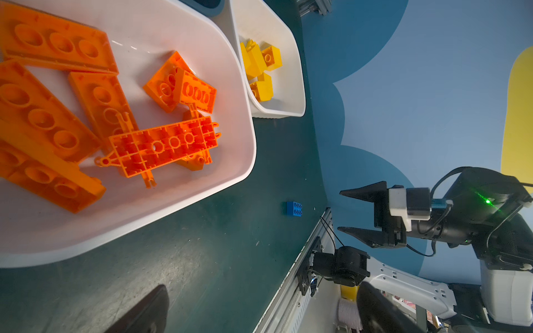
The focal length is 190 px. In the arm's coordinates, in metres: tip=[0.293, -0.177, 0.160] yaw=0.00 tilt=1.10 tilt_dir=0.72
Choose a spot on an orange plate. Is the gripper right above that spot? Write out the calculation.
Orange plate: pixel (48, 42)
Spot straight below the gripper: (127, 256)
Gap right in the picture: about -0.069 m
Gap up in the picture: about 0.150 m
Picture right, in the arm's axes = (cos(yaw), sin(yaw)) = (cos(0.00), sin(0.00)) = (1.000, 0.000)
Picture up, in the arm's axes = (-sin(yaw), cos(yaw)) = (0.000, 1.000)
Move = gap right * picture right + gap up * picture up = -0.069 * (1.000, 0.000) + 0.150 * (0.000, 1.000) = (-0.069, 0.150) m
New position = tip + move = (0.293, -0.177) + (-0.069, 0.150) = (0.224, -0.027) m
Length of the move = sqrt((-0.069)^2 + 0.150^2) = 0.165 m
Lined up (within 0.02 m)? 0.165 >= 0.02, so no
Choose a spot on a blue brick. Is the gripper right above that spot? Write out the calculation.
Blue brick: pixel (293, 206)
Spot straight below the gripper: (127, 256)
Gap right in the picture: about 0.345 m
Gap up in the picture: about 0.054 m
Picture right, in the arm's axes = (cos(yaw), sin(yaw)) = (cos(0.00), sin(0.00)) = (1.000, 0.000)
Picture up, in the arm's axes = (-sin(yaw), cos(yaw)) = (0.000, 1.000)
Move = gap right * picture right + gap up * picture up = 0.345 * (1.000, 0.000) + 0.054 * (0.000, 1.000) = (0.345, 0.054) m
New position = tip + move = (0.293, -0.177) + (0.345, 0.054) = (0.638, -0.123) m
Length of the move = sqrt(0.345^2 + 0.054^2) = 0.349 m
Lined up (within 0.02 m)? 0.349 >= 0.02, so no
